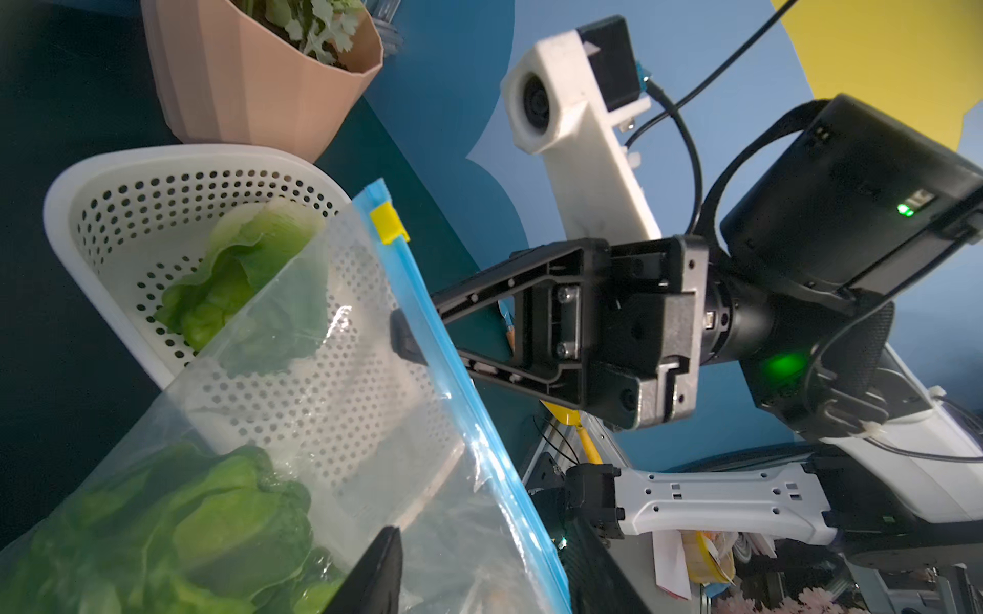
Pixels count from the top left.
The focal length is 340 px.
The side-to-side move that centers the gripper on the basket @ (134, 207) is 28 centimetres to the left.
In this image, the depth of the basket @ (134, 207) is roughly 27 centimetres.
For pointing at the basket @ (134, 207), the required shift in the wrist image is up.
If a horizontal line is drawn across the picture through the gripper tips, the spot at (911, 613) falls below it.
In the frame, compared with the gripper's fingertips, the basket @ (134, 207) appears higher.
